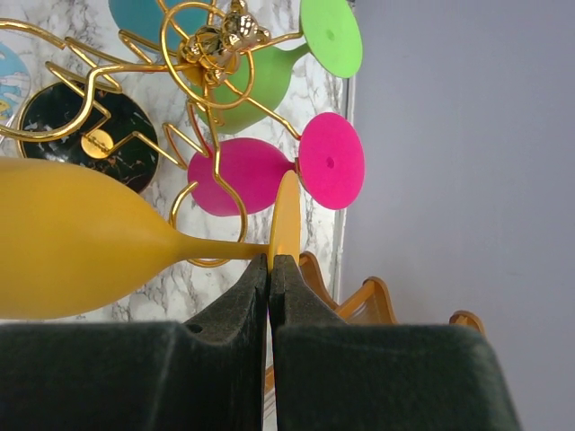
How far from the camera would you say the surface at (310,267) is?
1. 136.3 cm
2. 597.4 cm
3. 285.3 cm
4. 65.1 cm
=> 4. 65.1 cm
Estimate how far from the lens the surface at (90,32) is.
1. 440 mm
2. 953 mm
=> 1. 440 mm
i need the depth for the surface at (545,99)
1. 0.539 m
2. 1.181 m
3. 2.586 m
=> 1. 0.539 m
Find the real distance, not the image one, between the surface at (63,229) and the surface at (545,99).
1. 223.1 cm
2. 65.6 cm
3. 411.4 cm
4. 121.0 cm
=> 2. 65.6 cm
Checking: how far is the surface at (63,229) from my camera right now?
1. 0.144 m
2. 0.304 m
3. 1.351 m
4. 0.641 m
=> 1. 0.144 m
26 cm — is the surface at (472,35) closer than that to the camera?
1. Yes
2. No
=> 2. No
